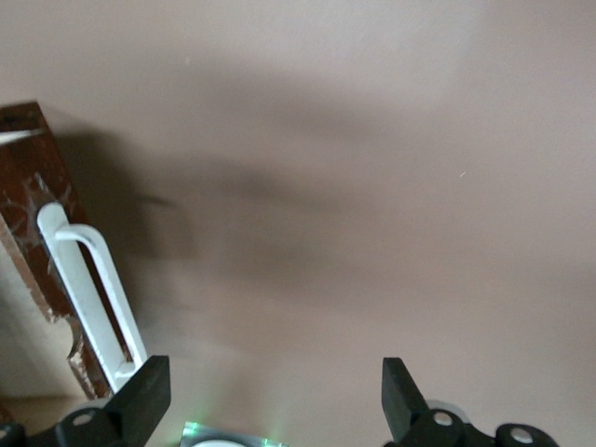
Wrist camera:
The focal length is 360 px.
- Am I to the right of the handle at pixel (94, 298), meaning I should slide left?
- yes
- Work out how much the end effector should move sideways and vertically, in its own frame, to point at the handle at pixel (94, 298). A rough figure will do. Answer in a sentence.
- You'd move 18 cm to the left and 4 cm down.
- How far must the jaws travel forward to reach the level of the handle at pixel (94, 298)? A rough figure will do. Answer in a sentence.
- The handle at pixel (94, 298) is 17 cm ahead.
